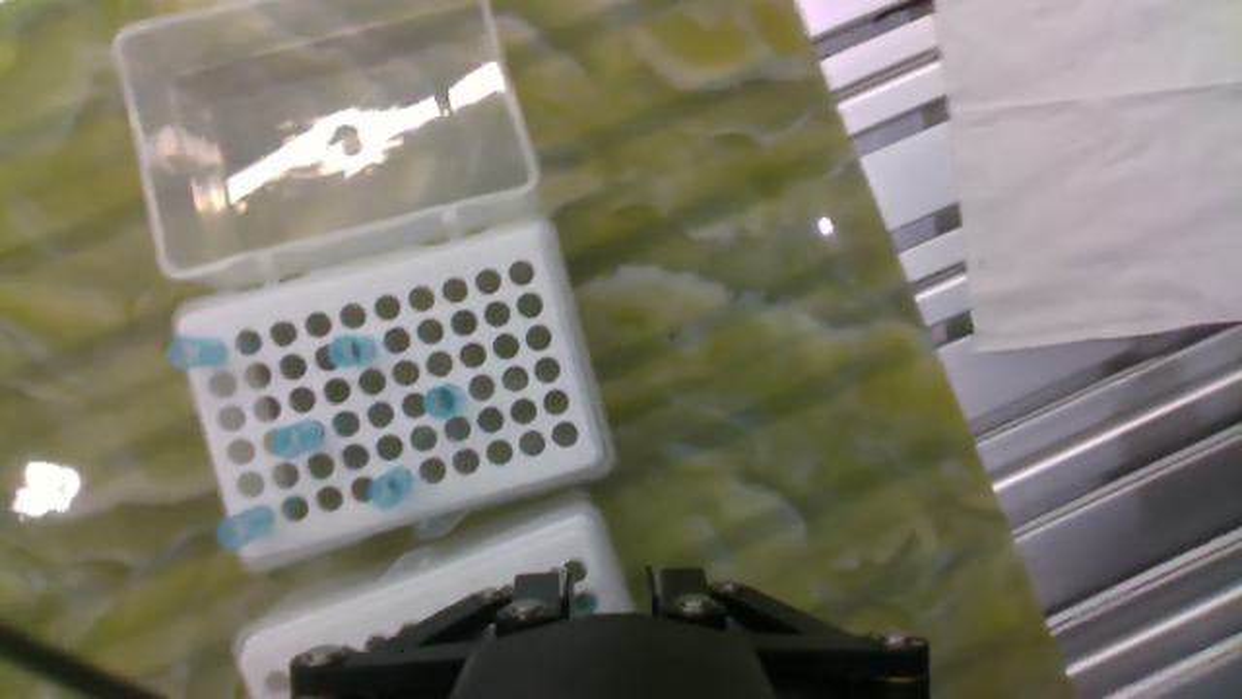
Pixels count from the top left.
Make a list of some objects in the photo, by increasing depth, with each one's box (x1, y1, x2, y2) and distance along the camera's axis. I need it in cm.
- blue microcentrifuge tube: [272, 419, 326, 460]; 25.3 cm
- blue microcentrifuge tube: [167, 338, 227, 371]; 25.6 cm
- blue microcentrifuge tube: [217, 505, 276, 551]; 25.7 cm
- blue microcentrifuge tube: [369, 468, 413, 511]; 26.0 cm
- blue microcentrifuge tube: [328, 336, 376, 369]; 26.0 cm
- blue microcentrifuge tube: [423, 384, 464, 419]; 26.5 cm
- white paper sheet: [937, 0, 1242, 350]; 33.9 cm

